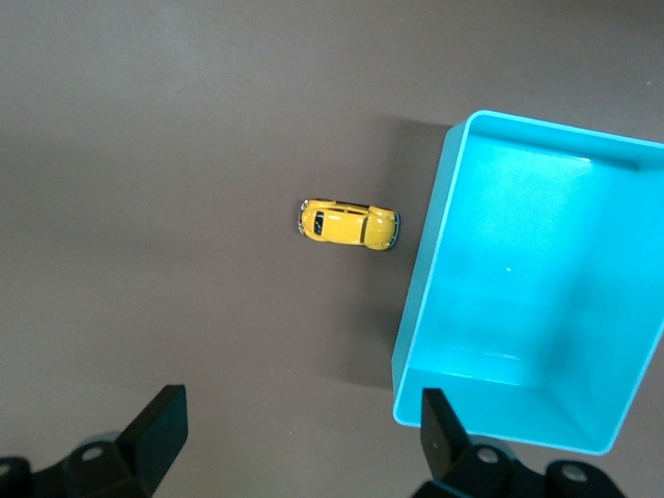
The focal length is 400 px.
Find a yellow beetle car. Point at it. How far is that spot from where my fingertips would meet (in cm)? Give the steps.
Where the fingertips would meet: at (307, 397), depth ≈ 16.4 cm
Yellow beetle car: at (326, 220), depth ≈ 42.6 cm
Forward = object depth − fingertip depth = 42.6 − 16.4 = 26.2 cm
Right of the fingertips ≈ 0.2 cm
Down from the fingertips ≈ -9.2 cm
Distance = √(forward² + right² + down²) = √(26.2² + 0.2² + (-9.2)²) = 27.8 cm
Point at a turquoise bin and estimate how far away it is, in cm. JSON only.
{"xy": [533, 316], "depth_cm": 48.8}
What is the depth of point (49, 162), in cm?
44.8
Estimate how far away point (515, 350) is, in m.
0.501
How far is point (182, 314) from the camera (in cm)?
49.7
